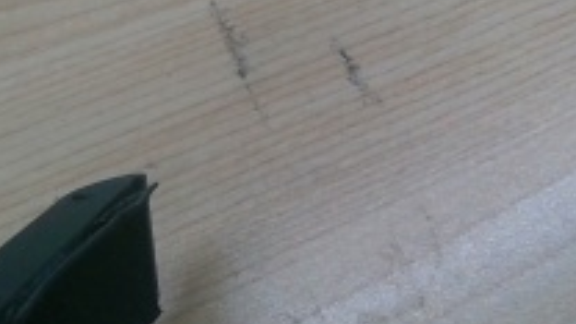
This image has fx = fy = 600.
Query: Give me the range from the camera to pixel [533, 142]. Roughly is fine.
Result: roughly 0.11 m
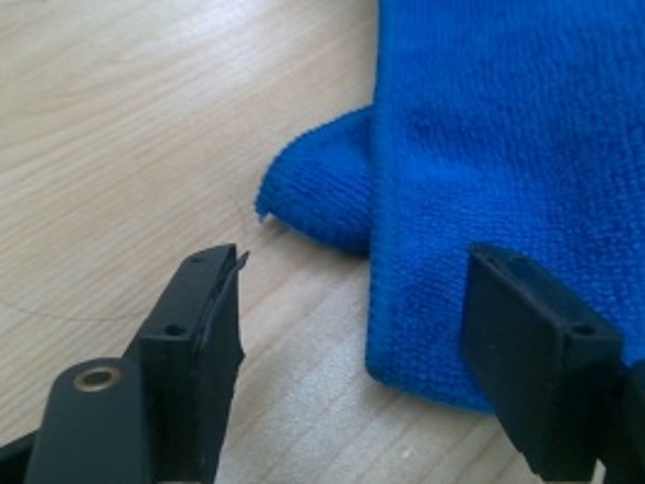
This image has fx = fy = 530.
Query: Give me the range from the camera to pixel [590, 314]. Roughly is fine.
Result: roughly 0.07 m
